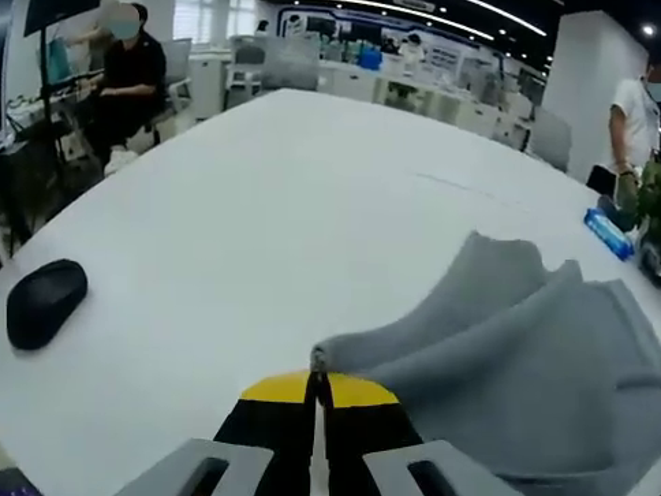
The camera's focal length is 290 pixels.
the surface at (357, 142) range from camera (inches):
22.1
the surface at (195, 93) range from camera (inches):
96.7
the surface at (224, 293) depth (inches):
8.7
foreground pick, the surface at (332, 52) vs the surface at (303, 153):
surface at (303, 153)
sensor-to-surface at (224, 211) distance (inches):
12.2
